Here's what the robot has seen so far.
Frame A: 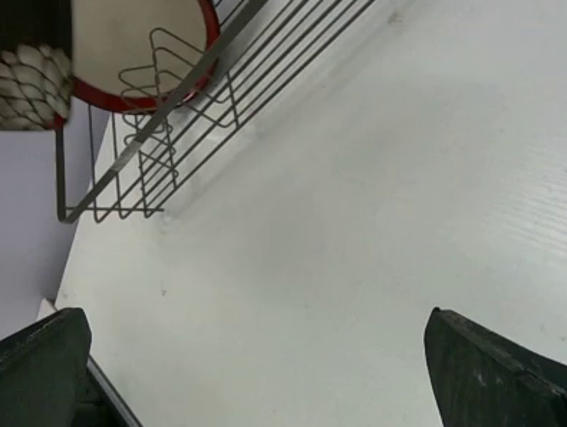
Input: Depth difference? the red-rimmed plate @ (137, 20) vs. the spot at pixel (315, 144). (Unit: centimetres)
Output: 9.4
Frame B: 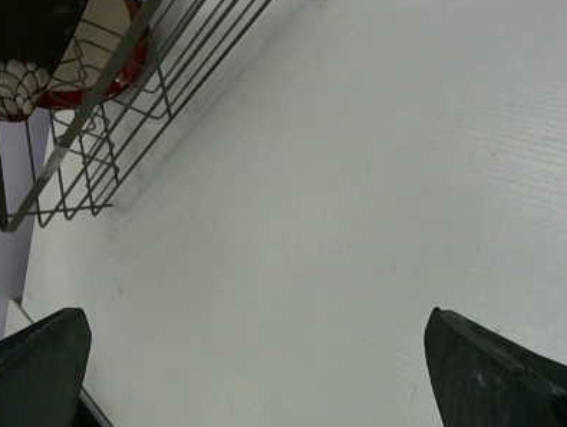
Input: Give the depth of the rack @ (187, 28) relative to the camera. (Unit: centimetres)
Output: 51.9
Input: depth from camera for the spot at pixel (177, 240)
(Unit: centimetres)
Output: 51.2
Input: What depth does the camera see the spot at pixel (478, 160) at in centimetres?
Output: 30.4
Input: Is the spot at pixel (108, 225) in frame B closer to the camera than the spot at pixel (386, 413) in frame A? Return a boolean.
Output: False
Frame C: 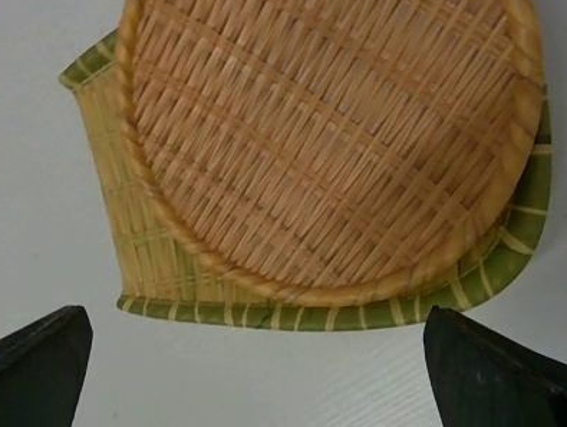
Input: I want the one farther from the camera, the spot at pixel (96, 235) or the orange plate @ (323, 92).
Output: spot at pixel (96, 235)
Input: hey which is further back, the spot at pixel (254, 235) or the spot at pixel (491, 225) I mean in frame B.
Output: spot at pixel (254, 235)
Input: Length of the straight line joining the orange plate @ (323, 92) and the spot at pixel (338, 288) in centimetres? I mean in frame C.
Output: 8.2
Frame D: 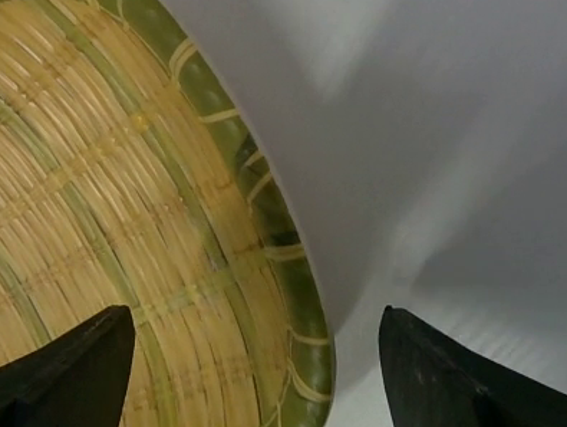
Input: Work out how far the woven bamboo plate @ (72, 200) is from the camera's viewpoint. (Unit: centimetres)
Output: 16.4
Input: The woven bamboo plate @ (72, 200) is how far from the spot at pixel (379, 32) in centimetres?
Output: 9.8
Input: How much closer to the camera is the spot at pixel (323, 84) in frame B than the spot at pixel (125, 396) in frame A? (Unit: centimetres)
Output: 22.9
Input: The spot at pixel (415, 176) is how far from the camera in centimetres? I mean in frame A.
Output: 39.0
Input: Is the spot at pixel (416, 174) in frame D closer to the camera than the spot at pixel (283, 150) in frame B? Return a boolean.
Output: True
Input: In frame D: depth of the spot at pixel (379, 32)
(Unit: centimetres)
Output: 14.6
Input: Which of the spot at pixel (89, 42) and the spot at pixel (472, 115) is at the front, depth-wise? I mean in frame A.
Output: spot at pixel (472, 115)
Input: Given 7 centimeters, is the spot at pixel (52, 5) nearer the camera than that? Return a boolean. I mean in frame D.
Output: False
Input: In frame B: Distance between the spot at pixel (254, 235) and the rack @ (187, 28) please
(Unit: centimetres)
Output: 21.5
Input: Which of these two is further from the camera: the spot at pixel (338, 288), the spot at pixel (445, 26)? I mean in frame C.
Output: spot at pixel (338, 288)
